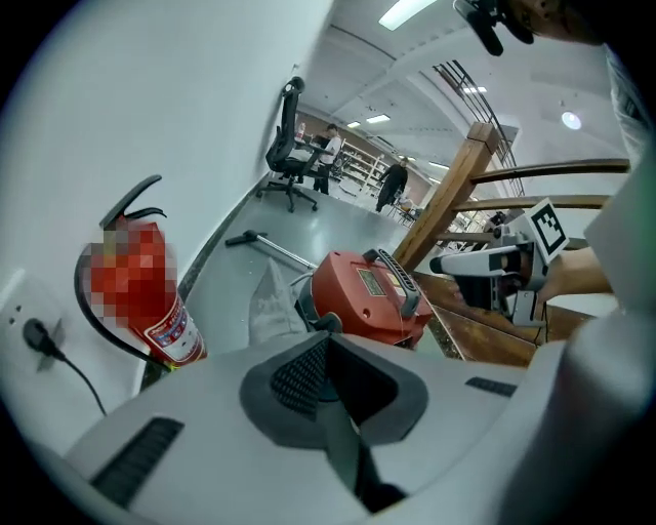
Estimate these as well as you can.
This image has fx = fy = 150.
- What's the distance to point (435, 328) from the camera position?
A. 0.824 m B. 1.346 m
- A
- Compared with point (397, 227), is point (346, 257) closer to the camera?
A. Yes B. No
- A
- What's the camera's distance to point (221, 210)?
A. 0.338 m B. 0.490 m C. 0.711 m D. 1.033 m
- C
